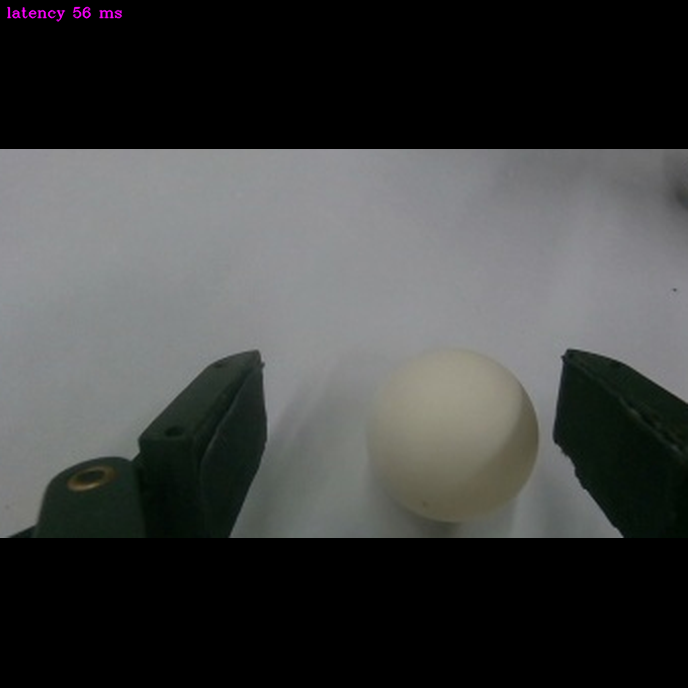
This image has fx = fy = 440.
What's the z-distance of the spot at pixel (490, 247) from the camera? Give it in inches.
approx. 7.0 inches
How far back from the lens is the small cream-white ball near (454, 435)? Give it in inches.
approx. 3.6 inches
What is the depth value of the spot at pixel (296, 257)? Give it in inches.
approx. 6.4 inches
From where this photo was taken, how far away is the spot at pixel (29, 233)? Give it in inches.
approx. 6.0 inches
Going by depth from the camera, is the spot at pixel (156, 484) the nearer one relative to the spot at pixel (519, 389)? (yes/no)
yes
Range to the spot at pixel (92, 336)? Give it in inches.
approx. 5.3 inches
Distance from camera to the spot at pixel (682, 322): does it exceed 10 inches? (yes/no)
no
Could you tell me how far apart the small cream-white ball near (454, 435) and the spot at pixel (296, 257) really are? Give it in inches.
approx. 3.8 inches
